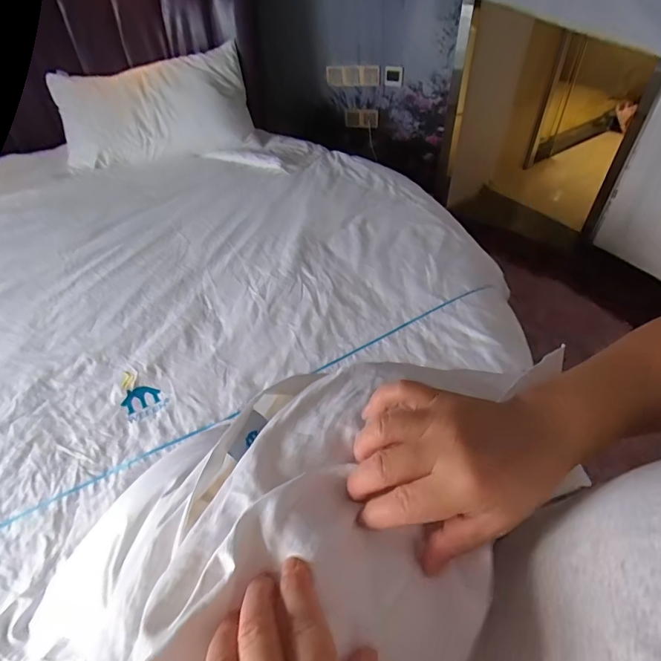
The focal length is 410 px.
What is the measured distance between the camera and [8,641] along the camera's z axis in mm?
574

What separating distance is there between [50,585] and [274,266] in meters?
0.794

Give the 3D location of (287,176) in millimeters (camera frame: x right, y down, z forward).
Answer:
(-148, -525, 1409)

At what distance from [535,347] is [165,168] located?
4.752ft

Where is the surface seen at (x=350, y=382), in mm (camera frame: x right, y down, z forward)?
(15, 40, 313)

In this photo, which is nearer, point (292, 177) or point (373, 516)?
point (373, 516)

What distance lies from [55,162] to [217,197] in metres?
0.596

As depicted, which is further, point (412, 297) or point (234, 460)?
point (412, 297)

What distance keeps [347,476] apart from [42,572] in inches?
25.87

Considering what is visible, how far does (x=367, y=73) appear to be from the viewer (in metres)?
1.626

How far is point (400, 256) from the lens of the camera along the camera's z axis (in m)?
1.139

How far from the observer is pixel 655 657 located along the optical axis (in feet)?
0.483

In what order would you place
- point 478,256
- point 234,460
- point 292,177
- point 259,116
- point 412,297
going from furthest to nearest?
1. point 259,116
2. point 292,177
3. point 478,256
4. point 412,297
5. point 234,460

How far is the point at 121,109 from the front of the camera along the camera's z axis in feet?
4.630

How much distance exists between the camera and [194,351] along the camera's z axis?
0.943 meters

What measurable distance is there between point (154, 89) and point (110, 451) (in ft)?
4.123

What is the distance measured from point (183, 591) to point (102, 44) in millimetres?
1828

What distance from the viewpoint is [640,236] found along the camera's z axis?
144.2cm

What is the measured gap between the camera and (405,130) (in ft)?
5.690

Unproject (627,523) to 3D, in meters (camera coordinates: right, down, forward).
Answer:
(0.135, 0.088, 0.188)

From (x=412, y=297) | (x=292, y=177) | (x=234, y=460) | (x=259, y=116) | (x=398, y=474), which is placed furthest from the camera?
(x=259, y=116)

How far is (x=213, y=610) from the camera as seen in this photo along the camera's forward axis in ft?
0.667

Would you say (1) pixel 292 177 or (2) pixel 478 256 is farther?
(1) pixel 292 177
